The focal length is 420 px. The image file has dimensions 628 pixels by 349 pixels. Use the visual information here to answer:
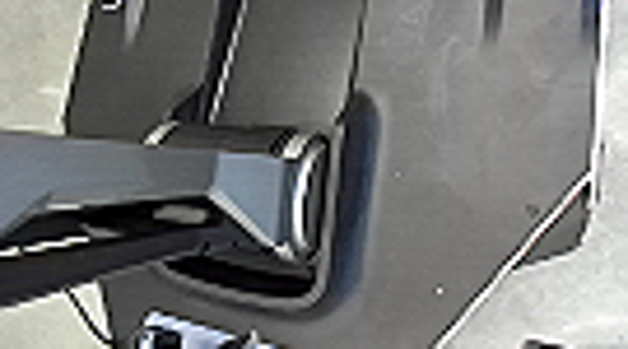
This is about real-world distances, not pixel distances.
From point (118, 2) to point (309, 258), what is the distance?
0.443 meters

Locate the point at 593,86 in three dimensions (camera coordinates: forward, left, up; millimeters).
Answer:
(358, -247, 78)

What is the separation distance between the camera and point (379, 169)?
0.407 metres

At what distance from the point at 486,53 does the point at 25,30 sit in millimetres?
1095

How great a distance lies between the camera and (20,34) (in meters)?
1.039

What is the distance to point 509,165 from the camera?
0.374 meters

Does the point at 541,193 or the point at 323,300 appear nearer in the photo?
the point at 541,193

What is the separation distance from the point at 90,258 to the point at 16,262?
0.113 feet

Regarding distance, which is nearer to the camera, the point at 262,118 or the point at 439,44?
the point at 439,44

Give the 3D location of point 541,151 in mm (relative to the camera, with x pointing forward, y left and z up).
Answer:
(367, -204, 21)

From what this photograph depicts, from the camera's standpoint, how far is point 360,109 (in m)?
0.413

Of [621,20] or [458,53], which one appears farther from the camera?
[621,20]

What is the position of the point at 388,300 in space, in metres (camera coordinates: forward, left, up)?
(0.389, -0.069, -0.116)

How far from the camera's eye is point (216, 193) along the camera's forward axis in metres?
0.287

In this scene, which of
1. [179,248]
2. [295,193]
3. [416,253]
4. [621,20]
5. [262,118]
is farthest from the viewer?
[621,20]

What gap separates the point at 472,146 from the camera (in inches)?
15.19

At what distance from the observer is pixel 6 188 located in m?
0.174

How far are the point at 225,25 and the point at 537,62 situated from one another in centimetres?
36.4

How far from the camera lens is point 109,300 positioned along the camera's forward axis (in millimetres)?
529

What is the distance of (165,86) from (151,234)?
0.310m

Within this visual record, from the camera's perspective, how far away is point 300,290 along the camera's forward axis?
1.359 ft

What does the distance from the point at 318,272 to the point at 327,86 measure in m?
0.210

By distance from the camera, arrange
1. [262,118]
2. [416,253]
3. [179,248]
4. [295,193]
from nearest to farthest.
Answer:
[179,248]
[295,193]
[416,253]
[262,118]
